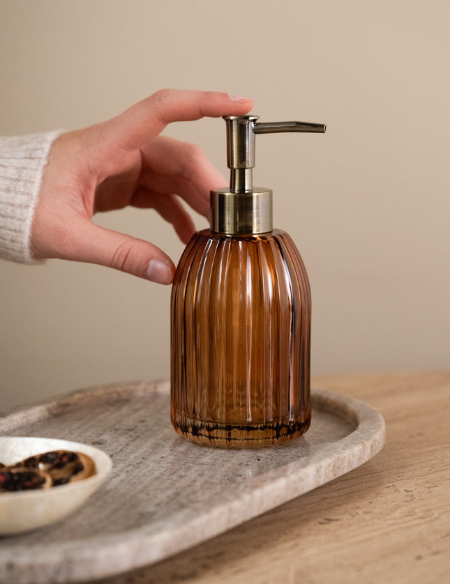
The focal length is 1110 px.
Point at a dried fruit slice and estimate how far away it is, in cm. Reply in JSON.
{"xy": [62, 465], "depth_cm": 54.8}
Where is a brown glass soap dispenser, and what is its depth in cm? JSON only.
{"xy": [241, 313], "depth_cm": 61.5}
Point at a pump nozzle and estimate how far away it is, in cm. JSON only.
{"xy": [241, 189], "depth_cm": 61.9}
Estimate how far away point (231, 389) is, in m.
0.620
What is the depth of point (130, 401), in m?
0.728
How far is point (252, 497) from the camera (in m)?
0.539
